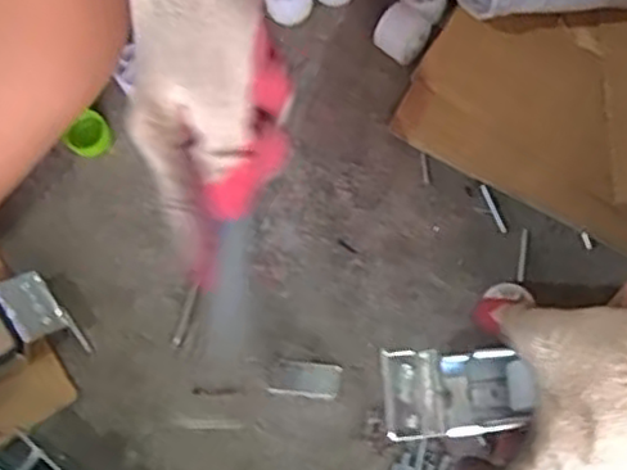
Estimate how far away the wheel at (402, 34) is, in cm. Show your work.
Opposite edges: (419, 12), (385, 55)
Physical span ≈ 3.9 cm
Apparent span = √((419 - 385)² + (55 - 12)²) = 55 px
Focal length ≈ 820 px
Distance from the camera = focal length × physical span / apparent span = 820 × 3.9 / 55 = 58.1 cm
